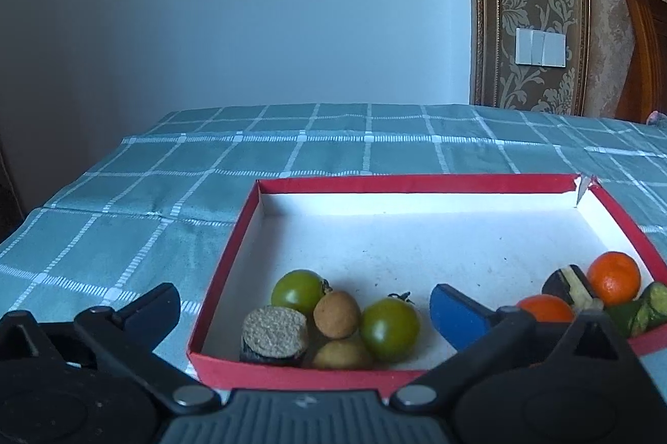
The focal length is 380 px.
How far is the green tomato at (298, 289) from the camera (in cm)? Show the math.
True span ≈ 2.8 cm
Edge pixels: (276, 283), (322, 296)
Span in pixels = √((322 − 276)² + (296 − 283)²) = 48 px
Depth = focal length × true span ÷ span in pixels = 380 × 2.8 ÷ 48 = 22.2 cm
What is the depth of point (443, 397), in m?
0.06
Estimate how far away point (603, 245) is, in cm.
25.2
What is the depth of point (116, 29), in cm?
72.2
